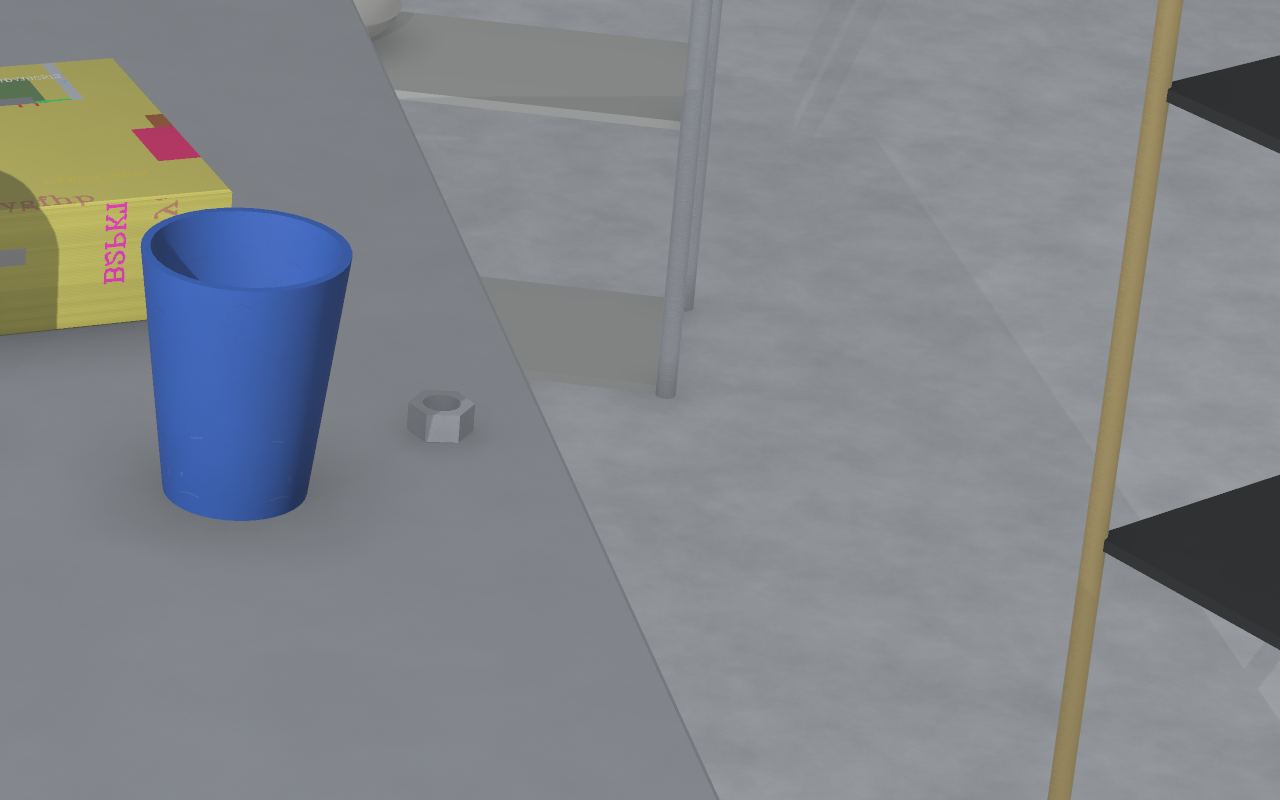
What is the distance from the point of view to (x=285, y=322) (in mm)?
1401

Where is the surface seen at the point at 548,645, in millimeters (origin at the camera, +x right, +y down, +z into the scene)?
(-28, 75, 1377)

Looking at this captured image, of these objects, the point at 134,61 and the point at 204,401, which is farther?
the point at 134,61

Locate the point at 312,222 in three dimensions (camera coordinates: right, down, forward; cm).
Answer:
(-10.4, -5.7, 144.4)

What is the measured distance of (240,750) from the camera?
130.4cm

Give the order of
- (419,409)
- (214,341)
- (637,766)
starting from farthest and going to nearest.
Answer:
(419,409), (214,341), (637,766)

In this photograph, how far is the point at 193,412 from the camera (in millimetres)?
1418

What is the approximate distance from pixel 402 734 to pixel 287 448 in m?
0.142

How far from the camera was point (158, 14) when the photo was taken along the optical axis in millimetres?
1841

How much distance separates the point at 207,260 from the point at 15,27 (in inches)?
15.57

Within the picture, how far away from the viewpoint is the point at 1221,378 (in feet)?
11.392

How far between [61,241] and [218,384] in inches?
5.96

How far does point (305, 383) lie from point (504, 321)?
2023 mm

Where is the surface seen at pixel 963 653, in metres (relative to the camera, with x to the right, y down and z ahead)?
(0.216, 0.169, 3.028)

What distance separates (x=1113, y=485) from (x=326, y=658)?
124.6cm

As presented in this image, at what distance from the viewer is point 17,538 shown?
55.60 inches

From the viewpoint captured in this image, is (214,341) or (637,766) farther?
(214,341)

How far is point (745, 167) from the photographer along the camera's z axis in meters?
3.784

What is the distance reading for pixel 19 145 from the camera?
157.6cm

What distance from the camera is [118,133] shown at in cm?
159.4

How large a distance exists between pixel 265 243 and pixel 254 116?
0.999 ft

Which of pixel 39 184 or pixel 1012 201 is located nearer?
pixel 39 184

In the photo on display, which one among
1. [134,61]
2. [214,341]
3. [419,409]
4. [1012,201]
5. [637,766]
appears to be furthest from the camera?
[1012,201]
